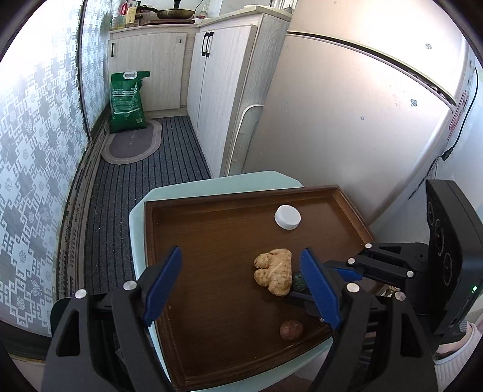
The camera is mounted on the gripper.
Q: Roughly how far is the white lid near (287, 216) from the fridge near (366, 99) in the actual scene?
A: About 21.9 cm
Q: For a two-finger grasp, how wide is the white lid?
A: About 3.1 cm
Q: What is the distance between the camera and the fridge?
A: About 20.2 cm
